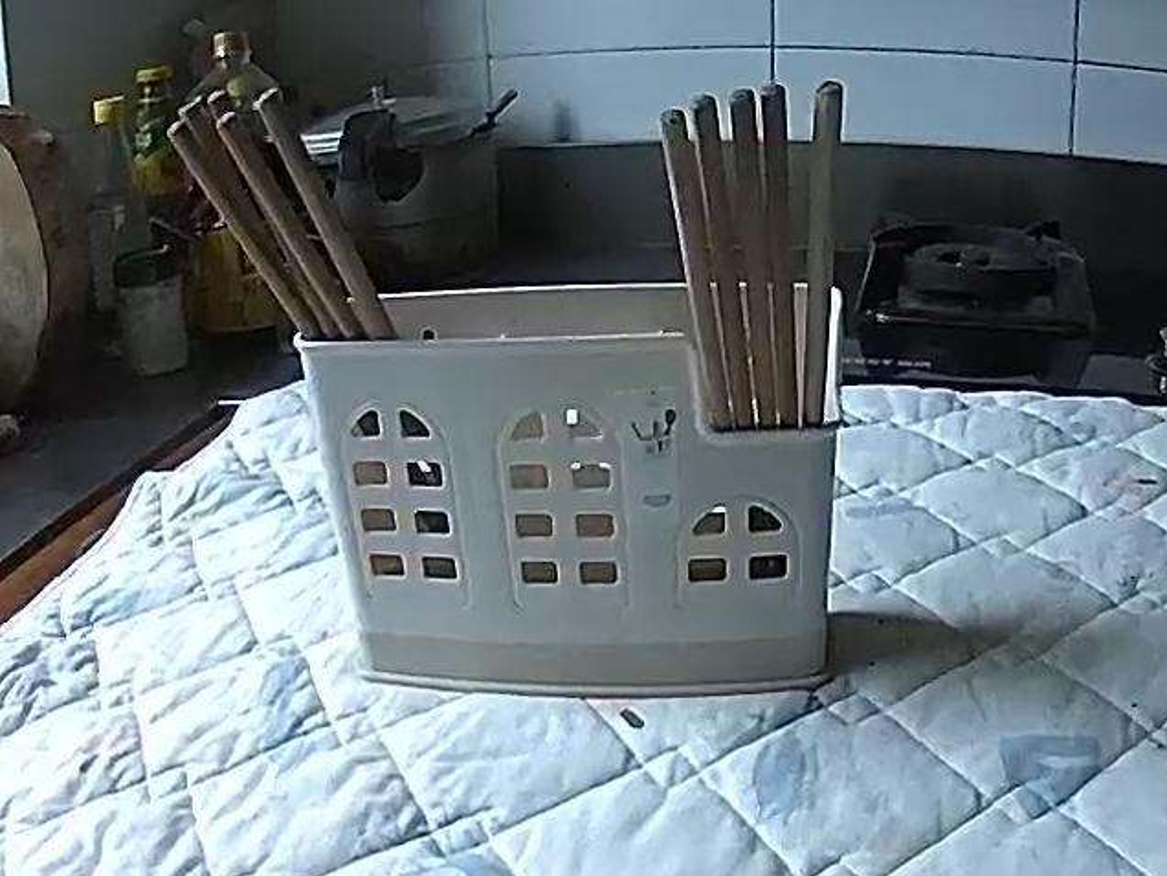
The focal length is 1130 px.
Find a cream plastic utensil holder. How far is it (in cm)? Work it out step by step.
Position in the image: (540, 509)
Opposite edges: (325, 489), (832, 489)
Size in the image = 832 - 325 = 507 px
Real size ~ 18.8 cm
Distance from the camera = focal length * real size / size in the image = 1130 * 18.8 / 507 = 41.9 cm
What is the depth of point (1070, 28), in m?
1.060
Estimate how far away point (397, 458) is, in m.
0.391
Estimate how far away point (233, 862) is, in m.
0.347
